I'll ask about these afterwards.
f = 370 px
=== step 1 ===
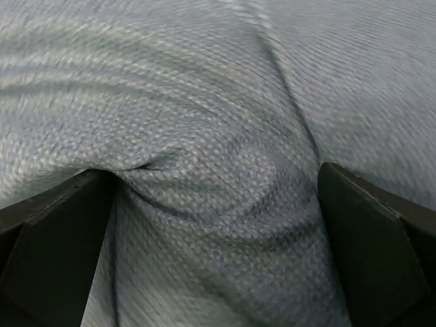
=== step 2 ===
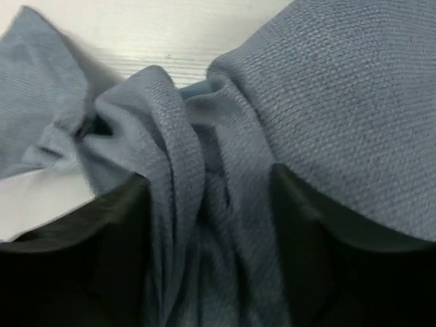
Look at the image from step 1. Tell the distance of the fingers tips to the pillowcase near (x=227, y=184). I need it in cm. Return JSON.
{"value_cm": 1.9}
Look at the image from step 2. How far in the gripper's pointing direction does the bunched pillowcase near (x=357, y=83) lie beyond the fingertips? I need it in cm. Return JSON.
{"value_cm": 5.1}
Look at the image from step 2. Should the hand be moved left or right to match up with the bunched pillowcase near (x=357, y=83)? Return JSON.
{"value": "right"}
